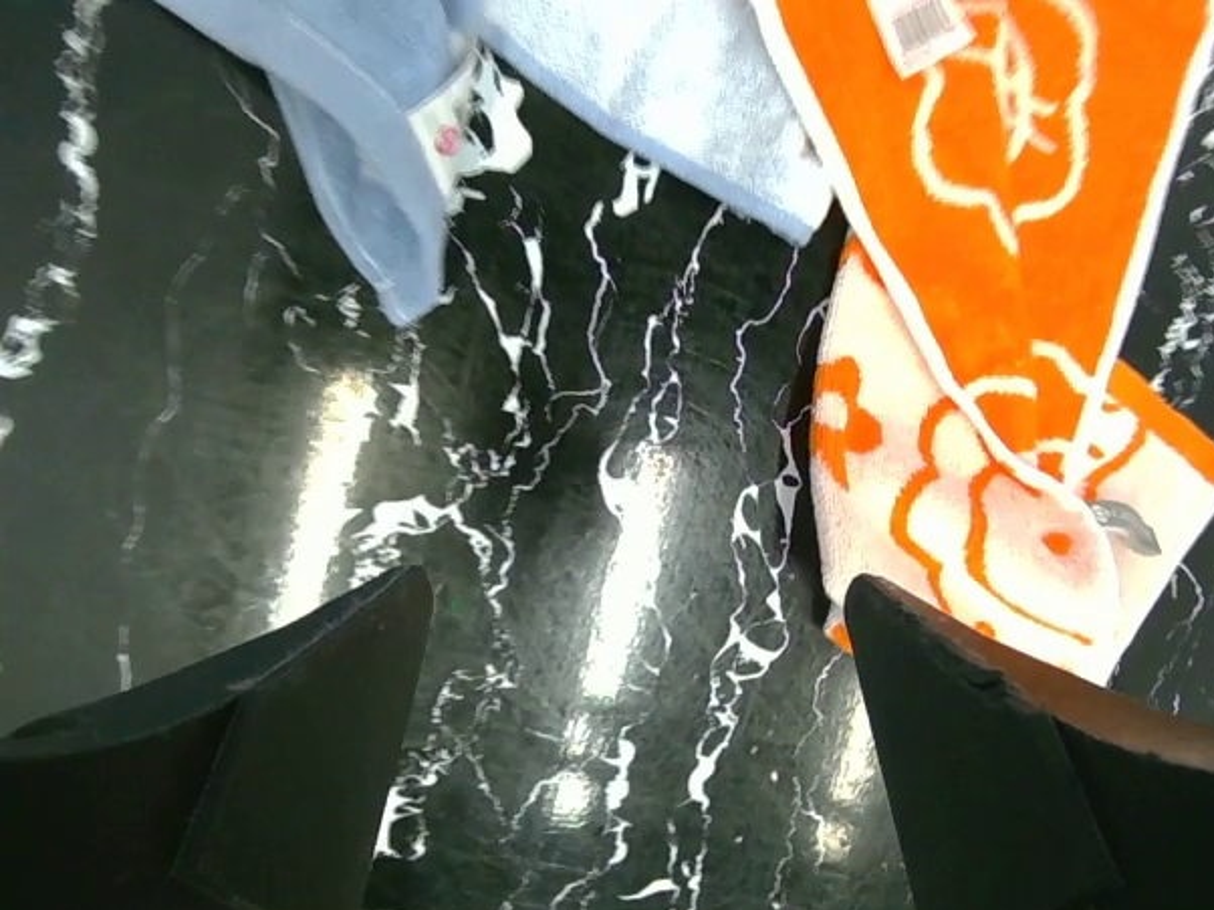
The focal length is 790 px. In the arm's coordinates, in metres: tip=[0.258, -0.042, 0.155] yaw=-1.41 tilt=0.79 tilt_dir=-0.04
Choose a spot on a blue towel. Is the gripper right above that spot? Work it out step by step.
Blue towel: pixel (370, 75)
Going straight down, the gripper lands at: (563, 508)
Offset right in the picture ≈ -0.060 m
Offset up in the picture ≈ 0.126 m
Picture right, in the arm's axes = (cos(yaw), sin(yaw)) = (cos(-1.41), sin(-1.41)) = (0.160, -0.987)
Picture up, in the arm's axes = (-sin(yaw), cos(yaw)) = (0.987, 0.160)
Move = offset right · picture right + offset up · picture up = -0.060 · (0.160, -0.987) + 0.126 · (0.987, 0.160) = (0.115, 0.079) m
Target = tip + move = (0.258, -0.042) + (0.115, 0.079) = (0.373, 0.037) m
Length of the move = √(0.115² + 0.079²) = 0.140 m
Lined up (within 0.02 m)? 0.140 ≥ 0.02, so no
